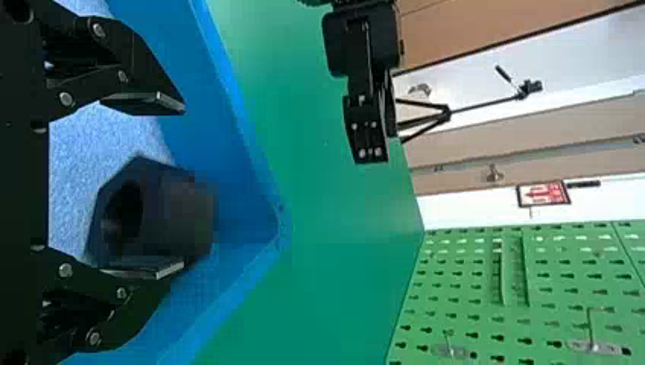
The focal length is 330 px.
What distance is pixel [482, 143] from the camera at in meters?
1.84
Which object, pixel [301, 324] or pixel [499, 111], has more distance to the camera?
pixel [499, 111]
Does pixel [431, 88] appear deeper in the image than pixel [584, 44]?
Yes.
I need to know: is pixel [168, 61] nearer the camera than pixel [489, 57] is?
Yes.
